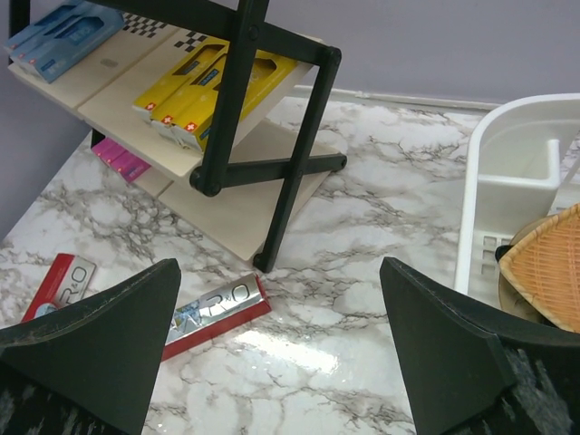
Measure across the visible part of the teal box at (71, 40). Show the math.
Real span: about 4.8 cm
Opposite edges: (63, 29), (83, 56)
Span in pixels = sqrt((83 - 63)^2 + (56 - 29)^2) = 34 px
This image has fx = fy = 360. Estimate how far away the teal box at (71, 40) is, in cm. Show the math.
Distance from the camera = focal length * real span / span in pixels = 360 * 4.8 / 34 = 50.8 cm
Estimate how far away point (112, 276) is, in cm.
60.3
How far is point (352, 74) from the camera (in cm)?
69.1
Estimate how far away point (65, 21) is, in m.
0.553
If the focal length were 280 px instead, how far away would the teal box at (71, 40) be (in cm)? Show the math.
Distance from the camera = focal length * real span / span in pixels = 280 * 4.8 / 34 = 39.5 cm
